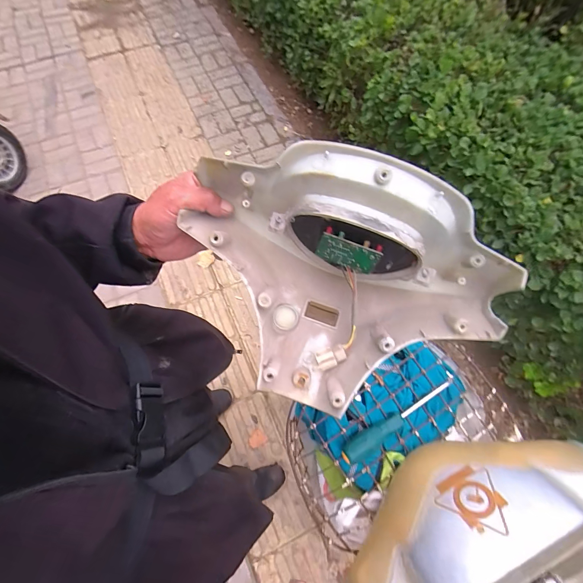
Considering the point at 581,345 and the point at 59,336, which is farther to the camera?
the point at 581,345

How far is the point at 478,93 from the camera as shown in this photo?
3.629ft

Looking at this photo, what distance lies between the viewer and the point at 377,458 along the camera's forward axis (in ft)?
1.471

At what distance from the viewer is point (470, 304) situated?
0.354 meters

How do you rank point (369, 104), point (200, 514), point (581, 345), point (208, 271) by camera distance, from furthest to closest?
point (208, 271)
point (369, 104)
point (581, 345)
point (200, 514)

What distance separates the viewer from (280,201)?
0.328 metres

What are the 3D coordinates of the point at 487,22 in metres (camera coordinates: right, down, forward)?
(0.865, -1.185, 1.383)

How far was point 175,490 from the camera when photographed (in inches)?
12.53

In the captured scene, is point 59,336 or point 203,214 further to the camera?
point 203,214

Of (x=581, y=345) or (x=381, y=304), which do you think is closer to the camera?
(x=381, y=304)

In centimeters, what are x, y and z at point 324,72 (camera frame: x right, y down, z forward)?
(17.1, -114.3, 164.0)

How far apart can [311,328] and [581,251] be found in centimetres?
90.7

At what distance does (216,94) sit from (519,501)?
252.6cm

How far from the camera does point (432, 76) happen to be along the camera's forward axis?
1152 mm

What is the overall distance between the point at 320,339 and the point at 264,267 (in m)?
0.103

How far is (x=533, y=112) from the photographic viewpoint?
1031mm

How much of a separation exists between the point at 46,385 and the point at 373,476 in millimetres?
417

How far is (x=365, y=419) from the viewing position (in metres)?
0.457

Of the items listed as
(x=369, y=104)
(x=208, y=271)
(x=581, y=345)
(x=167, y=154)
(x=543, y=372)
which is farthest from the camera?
(x=167, y=154)

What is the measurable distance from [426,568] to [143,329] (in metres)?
0.415

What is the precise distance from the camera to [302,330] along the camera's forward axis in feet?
1.178

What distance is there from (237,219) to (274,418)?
1.097 meters

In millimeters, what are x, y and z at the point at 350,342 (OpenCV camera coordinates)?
(63, 54, 334)
